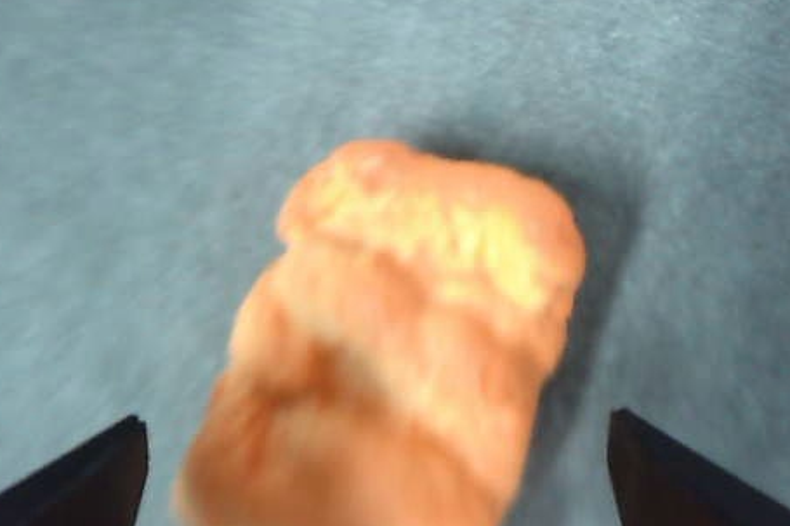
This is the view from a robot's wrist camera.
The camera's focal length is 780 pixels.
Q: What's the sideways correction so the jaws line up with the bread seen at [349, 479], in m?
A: 0.005 metres to the left
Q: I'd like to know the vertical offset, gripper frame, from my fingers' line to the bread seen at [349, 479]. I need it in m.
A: 0.006 metres down
